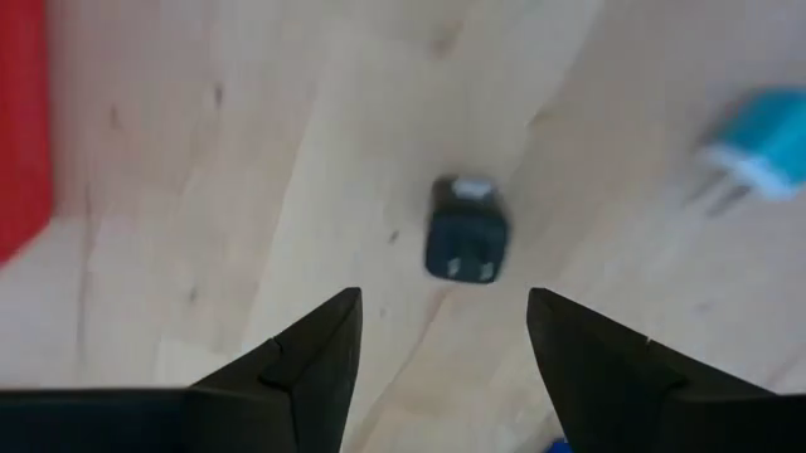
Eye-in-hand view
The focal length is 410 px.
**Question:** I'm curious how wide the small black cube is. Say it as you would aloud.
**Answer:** Three centimetres

